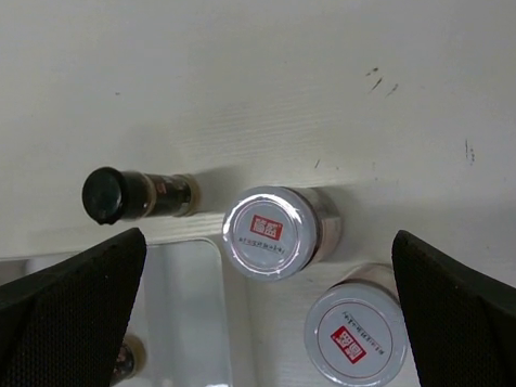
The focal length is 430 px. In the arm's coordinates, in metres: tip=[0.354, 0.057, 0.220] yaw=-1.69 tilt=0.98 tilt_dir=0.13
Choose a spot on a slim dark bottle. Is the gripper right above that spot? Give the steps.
Slim dark bottle: at (116, 195)
Where the gripper would land: (368, 223)
Error right in the image: about -0.157 m
Error up in the image: about 0.021 m
Image right, in the arm's axes = (cos(yaw), sin(yaw)) = (cos(-1.69), sin(-1.69)) = (-0.119, -0.993)
Image up, in the arm's axes = (-sin(yaw), cos(yaw)) = (0.993, -0.119)
Move = error right * image right + error up * image up = -0.157 * (-0.119, -0.993) + 0.021 * (0.993, -0.119) = (0.040, 0.153) m
Target = tip + move = (0.354, 0.057) + (0.040, 0.153) = (0.394, 0.210) m
Distance to move = sqrt(0.040^2 + 0.153^2) = 0.158 m
Lined up (within 0.02 m)? 0.158 >= 0.02, so no
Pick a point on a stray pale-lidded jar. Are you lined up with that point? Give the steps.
Stray pale-lidded jar: at (280, 230)
Where the gripper would land: (368, 223)
Error right in the image: about -0.039 m
Error up in the image: about -0.002 m
Image right, in the arm's axes = (cos(yaw), sin(yaw)) = (cos(-1.69), sin(-1.69)) = (-0.119, -0.993)
Image up, in the arm's axes = (-sin(yaw), cos(yaw)) = (0.993, -0.119)
Move = error right * image right + error up * image up = -0.039 * (-0.119, -0.993) + (-0.002) * (0.993, -0.119) = (0.003, 0.039) m
Target = tip + move = (0.354, 0.057) + (0.003, 0.039) = (0.357, 0.096) m
Distance to move = sqrt(0.003^2 + 0.039^2) = 0.039 m
Lined up (within 0.02 m)? 0.039 >= 0.02, so no
